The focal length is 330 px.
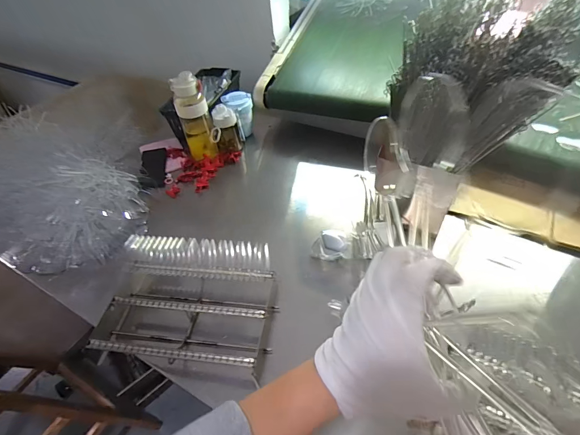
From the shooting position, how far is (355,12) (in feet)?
3.871

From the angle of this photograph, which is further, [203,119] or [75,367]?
[75,367]

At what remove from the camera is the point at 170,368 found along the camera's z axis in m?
0.593

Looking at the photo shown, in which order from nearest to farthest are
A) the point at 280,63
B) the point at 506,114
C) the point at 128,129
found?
the point at 506,114
the point at 280,63
the point at 128,129

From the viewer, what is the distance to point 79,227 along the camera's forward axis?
2.623 ft

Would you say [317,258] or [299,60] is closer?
[317,258]

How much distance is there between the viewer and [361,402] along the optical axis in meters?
0.239

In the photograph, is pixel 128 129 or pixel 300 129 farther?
pixel 128 129

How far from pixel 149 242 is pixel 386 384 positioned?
0.600 meters

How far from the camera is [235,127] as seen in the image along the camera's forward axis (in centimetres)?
101.9

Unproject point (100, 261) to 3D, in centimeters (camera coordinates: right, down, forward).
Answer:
(-46.7, 10.9, 81.4)

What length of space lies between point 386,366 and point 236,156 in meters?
0.879

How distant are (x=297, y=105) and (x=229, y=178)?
323mm

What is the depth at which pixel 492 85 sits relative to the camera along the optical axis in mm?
487

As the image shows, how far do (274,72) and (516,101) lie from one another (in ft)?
2.485

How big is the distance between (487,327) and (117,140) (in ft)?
4.712

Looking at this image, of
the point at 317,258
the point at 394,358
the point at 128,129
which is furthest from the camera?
the point at 128,129

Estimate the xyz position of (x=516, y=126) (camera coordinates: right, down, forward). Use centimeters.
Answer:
(37.5, -15.0, 54.8)

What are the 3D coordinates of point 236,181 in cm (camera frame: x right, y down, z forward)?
(-18.2, -12.1, 112.0)

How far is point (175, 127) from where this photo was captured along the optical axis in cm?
108.2

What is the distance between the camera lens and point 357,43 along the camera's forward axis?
110.3 cm

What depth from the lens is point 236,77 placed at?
1.188m

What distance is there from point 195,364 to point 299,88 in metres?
0.825
